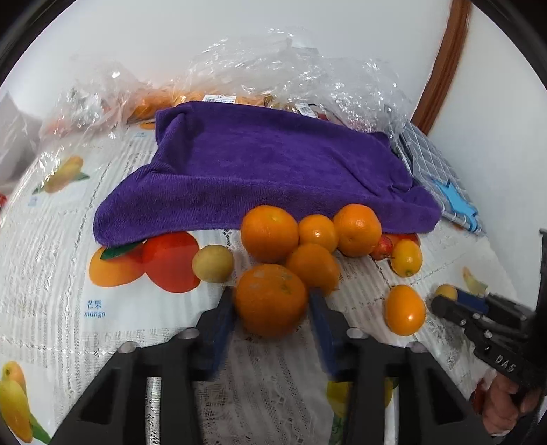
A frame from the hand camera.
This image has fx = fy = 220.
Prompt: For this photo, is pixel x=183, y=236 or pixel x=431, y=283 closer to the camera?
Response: pixel x=183, y=236

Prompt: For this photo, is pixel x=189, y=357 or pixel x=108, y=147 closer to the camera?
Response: pixel x=189, y=357

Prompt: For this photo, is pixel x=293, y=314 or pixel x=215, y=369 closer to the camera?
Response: pixel x=215, y=369

